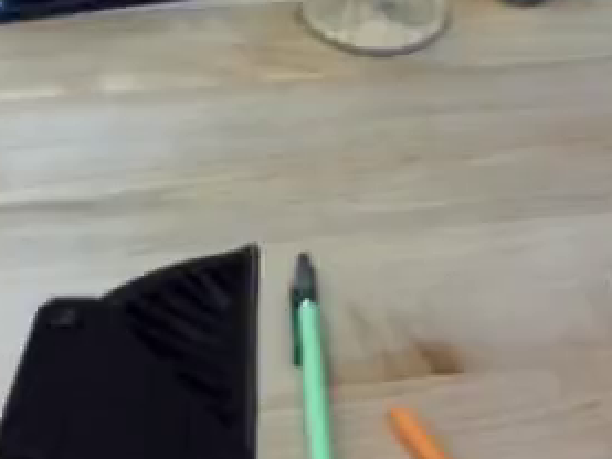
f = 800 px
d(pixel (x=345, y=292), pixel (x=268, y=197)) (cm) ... 7.7
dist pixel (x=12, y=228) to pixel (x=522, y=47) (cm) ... 35.7
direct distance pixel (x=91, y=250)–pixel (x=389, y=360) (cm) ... 16.8
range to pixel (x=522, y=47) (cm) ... 56.0
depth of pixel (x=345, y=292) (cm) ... 42.0
